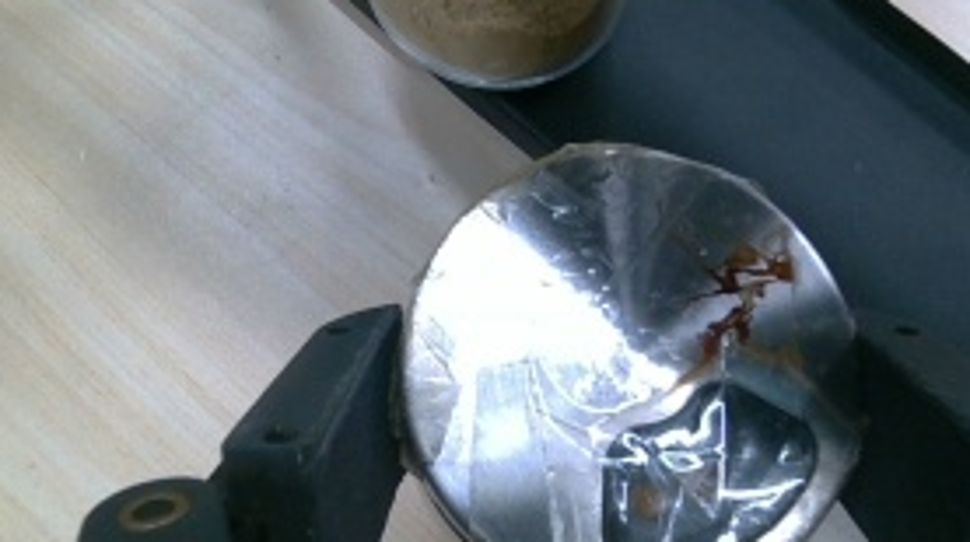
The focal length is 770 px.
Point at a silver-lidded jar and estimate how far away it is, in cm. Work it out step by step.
Pixel: (628, 323)
Endpoints: (404, 375), (835, 375)
Apparent span = 835 - 404 = 431 px
Physical span ≈ 4.9 cm
Depth = focal length · physical span / apparent span = 770 · 4.9 / 431 = 8.8 cm
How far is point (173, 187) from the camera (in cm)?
17.0
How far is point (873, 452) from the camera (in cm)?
8.8
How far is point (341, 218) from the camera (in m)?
0.172
